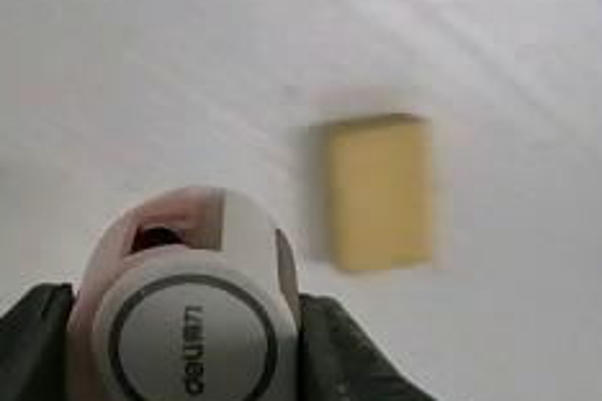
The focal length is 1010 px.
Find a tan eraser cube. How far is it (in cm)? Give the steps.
Location: (379, 191)
Edge pixels: (375, 116), (383, 270)
Size in pixels = √((383 - 375)² + (270 - 116)²) = 154 px
Real size ≈ 3.4 cm
Distance = focal length × real size / size in pixels = 1010 × 3.4 / 154 = 22.3 cm
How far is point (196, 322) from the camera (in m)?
0.123
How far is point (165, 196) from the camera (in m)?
0.146
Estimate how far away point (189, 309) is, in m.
0.122
